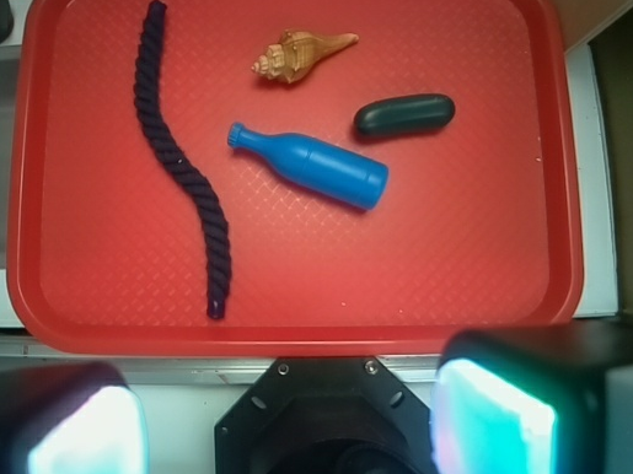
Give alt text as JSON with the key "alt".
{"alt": "A red tray holding a dark twisted rope, a seashell, a blue bottle and a dark green capsule-shaped object, with a gripper at the bottom edge."}
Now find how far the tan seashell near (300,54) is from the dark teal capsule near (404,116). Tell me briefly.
Estimated: 8.3 cm.
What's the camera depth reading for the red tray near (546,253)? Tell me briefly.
I'd say 30.5 cm.
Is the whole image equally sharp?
No, the glowing gripper parts at the bottom are blurry, while the items above look fairly clear.
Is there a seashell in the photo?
Yes, a tan one.
